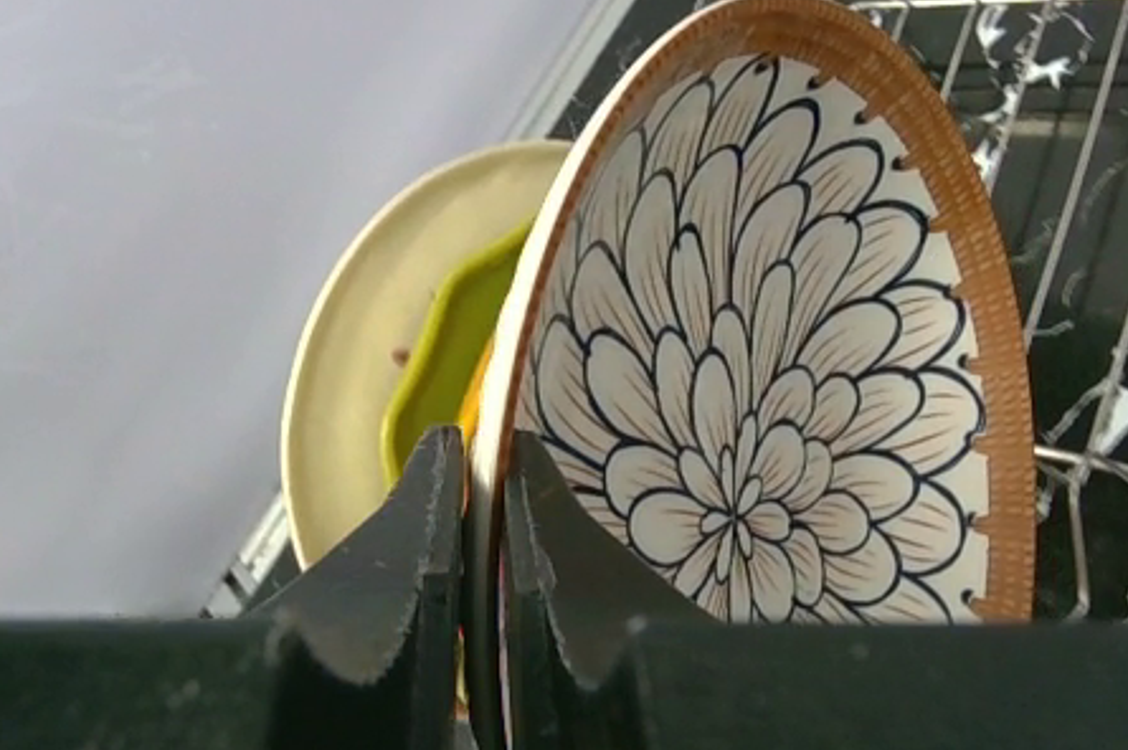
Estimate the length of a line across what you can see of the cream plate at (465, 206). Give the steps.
True span ≈ 13.7 cm
Edges: (290, 512), (483, 149)
Span in pixels = √((483 - 290)² + (512 - 149)²) = 411 px
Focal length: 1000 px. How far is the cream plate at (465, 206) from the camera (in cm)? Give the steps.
Distance from the camera = focal length · true span / span in pixels = 1000 · 13.7 / 411 = 33.3 cm
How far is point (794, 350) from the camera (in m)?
0.210
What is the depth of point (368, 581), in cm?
8.8
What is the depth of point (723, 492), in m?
0.194
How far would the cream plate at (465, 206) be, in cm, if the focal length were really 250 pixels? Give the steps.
Distance from the camera = focal length · true span / span in pixels = 250 · 13.7 / 411 = 8.3 cm
